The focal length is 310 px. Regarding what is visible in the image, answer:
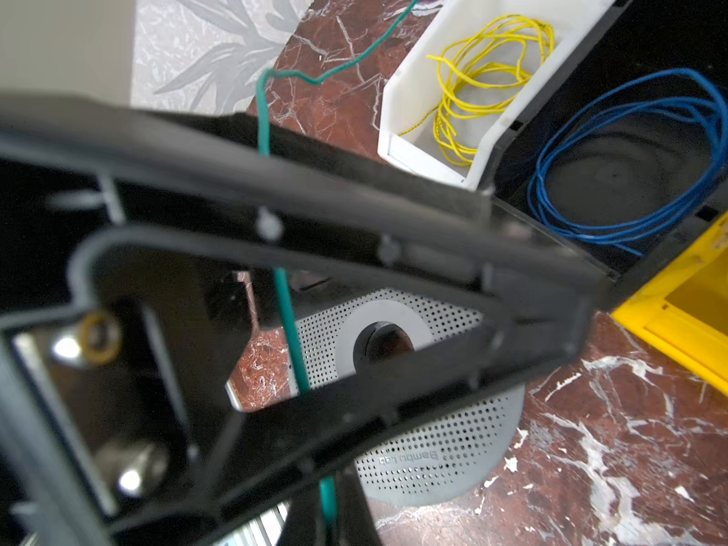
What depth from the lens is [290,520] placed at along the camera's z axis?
62 mm

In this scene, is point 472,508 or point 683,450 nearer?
point 683,450

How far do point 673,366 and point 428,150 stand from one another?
0.256 meters

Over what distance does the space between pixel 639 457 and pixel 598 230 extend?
0.150 meters

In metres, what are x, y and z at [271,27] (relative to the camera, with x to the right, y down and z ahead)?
(-0.170, -0.415, 0.540)

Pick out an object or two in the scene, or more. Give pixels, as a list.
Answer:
- cable (289, 321)

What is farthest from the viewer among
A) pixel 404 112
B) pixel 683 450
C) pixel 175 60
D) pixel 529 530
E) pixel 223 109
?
pixel 223 109

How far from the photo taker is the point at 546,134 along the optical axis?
0.269 m

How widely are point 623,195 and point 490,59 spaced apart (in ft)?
0.564

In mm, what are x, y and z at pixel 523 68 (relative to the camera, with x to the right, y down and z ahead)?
(148, -182, 317)

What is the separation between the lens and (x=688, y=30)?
0.798 feet

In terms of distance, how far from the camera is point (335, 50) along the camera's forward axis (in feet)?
1.493

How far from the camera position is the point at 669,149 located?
0.868 ft

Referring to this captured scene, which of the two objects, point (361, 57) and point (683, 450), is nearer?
point (683, 450)

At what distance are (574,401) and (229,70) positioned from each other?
2.151 feet

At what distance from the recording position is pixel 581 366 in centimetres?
26.1

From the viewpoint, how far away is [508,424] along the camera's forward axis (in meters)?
0.213

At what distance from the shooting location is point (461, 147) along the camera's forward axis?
1.069 ft
